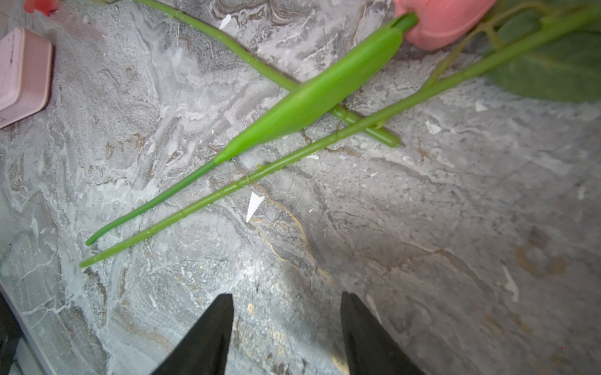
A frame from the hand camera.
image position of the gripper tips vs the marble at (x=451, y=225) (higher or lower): lower
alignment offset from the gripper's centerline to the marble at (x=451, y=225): right: 75 millimeters / up: 29 millimeters
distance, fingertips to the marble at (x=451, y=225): 82 millimeters
